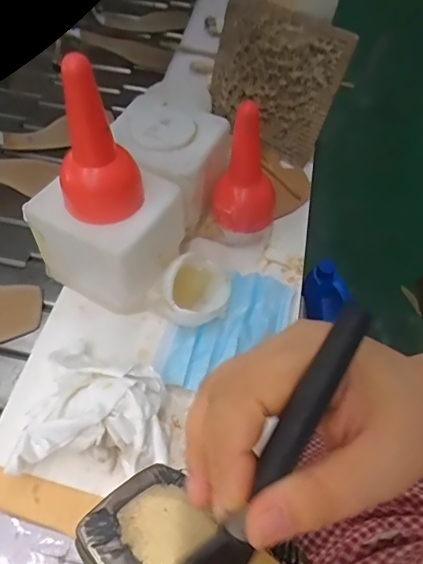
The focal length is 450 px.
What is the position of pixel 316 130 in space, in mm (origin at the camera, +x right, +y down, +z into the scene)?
(134, -194, 576)

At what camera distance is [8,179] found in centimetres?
60.3

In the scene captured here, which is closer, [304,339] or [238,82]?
[304,339]

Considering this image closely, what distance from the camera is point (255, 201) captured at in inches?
18.87

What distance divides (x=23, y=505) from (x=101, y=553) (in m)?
0.22

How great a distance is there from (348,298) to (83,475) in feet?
2.48

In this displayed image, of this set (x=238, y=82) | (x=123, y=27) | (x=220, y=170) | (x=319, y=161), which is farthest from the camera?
(x=319, y=161)

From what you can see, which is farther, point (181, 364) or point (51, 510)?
point (181, 364)

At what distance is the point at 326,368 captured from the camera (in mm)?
166

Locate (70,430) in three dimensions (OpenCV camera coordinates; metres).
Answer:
(-0.112, 0.118, 0.358)

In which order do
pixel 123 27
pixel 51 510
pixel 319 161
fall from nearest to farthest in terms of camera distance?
pixel 51 510 → pixel 123 27 → pixel 319 161

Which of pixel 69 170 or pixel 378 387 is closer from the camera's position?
pixel 378 387

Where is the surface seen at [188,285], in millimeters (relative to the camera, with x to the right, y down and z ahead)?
(-25, 4, 481)

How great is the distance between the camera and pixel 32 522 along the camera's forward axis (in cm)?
36.5

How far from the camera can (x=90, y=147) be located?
0.36 metres

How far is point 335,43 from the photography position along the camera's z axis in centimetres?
51.7

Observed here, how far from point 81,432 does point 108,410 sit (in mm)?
26

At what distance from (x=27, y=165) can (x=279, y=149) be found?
346 millimetres

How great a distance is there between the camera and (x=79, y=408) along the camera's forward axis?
14.53 inches

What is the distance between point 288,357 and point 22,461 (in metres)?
0.29

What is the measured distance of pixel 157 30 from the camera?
85.5 centimetres

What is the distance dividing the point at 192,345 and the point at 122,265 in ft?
0.35

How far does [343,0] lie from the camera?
2.18m
